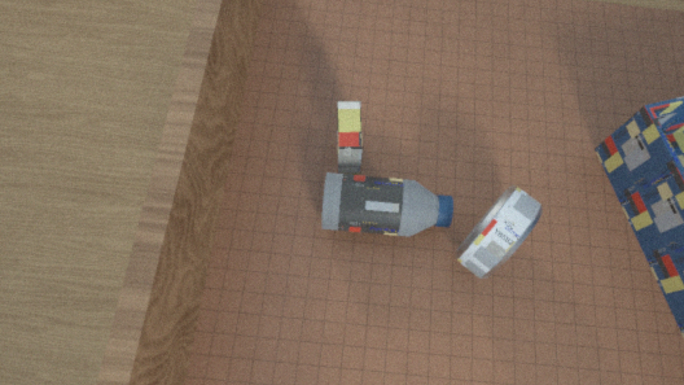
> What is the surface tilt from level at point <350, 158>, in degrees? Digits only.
90
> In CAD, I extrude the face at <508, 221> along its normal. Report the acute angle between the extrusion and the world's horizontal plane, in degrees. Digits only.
83
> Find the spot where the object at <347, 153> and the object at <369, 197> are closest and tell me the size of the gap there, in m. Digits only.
0.009
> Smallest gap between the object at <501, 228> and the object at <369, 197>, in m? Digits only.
0.019
